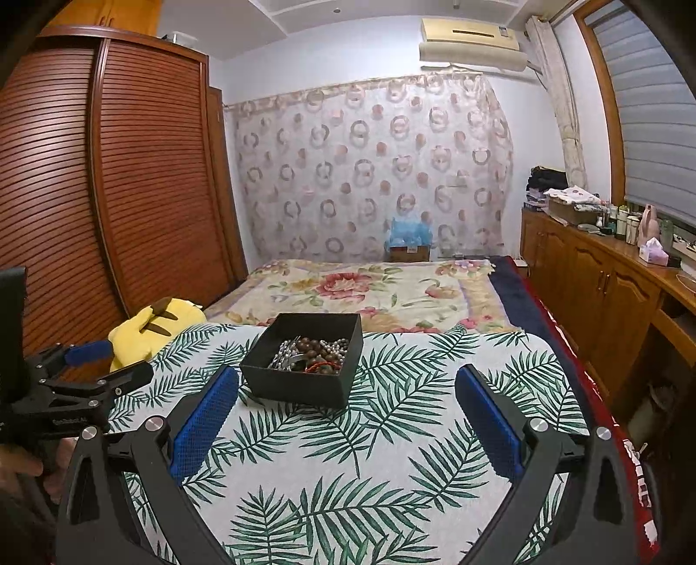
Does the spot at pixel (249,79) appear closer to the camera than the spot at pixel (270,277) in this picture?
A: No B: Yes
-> A
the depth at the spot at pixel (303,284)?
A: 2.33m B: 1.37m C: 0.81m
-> B
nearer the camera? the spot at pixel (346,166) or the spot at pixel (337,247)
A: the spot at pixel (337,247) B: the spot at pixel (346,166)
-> B
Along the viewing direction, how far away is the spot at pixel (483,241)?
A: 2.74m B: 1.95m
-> B
